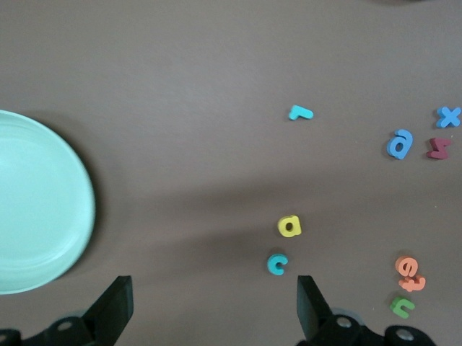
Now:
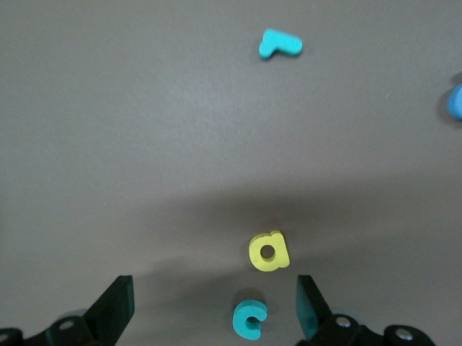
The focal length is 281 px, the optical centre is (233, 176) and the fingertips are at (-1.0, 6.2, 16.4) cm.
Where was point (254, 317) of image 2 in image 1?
[280, 262]
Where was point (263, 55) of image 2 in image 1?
[292, 118]
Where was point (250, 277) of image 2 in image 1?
[278, 240]
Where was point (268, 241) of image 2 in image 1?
[290, 220]
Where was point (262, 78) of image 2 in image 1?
[289, 130]
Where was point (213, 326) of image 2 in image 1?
[254, 267]
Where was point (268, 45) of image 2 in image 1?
[295, 114]
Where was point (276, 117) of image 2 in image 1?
[296, 151]
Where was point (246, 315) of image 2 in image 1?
[275, 261]
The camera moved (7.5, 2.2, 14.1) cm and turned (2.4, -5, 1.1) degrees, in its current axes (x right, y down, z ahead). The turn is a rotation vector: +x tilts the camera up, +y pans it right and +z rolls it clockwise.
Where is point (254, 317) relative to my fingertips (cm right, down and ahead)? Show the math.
Same point in image 1: (280, 262)
Lens distortion: small
Without the rotation = (280, 262) rotated by (-2.4, 5, -1.1) degrees = (308, 276)
Disparity in x = 308 − 254 = 54 px
Pixels from centre = 308 − 233 = 75 px
Depth = (focal length × move right − pixels from centre × move ahead) ÷ disparity = (281 × 7.5 − 75 × 14.1) ÷ 54 = (2107.5 − 1057.5) ÷ 54 = 1050 ÷ 54 = 19.4 cm
Right of the camera ≈ 1.5 cm
Down from the camera ≈ 9.9 cm
From the fingertips = (right, down, depth) − fingertips = (1.5, 9.9, 19.4) − (-1.0, 6.2, 16.4) = (2.5, 3.7, 3.0) cm
Between the fingers? no
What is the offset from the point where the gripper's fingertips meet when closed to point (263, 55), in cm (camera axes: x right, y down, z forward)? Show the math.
Same point in image 1: (292, 118)
Lens distortion: small
Without the rotation = (292, 118) rotated by (-2.4, 5, -1.1) degrees = (317, 128)
Disparity in y = 128 − 55 = 73 px
Pixels from centre = 128 − 176 = -48 px
Depth = (focal length × move down − pixels from centre × move ahead) ÷ disparity = (281 × 2.2 − (-48) × 14.1) ÷ 73 = (618.2 − (-676.8)) ÷ 73 = 1295 ÷ 73 = 17.7 cm
Right of the camera = (x − centre x) × depth ÷ focal length = (263 − 233) × 17.7 ÷ 281 = 1.9 cm
Down from the camera = (y − centre y) × depth ÷ focal length = (55 − 176) × 17.7 ÷ 281 = -7.6 cm
From the fingertips = (right, down, depth) − fingertips = (1.9, -7.6, 17.7) − (-1.0, 6.2, 16.4) = (2.9, -13.8, 1.3) cm
Between the fingers? no
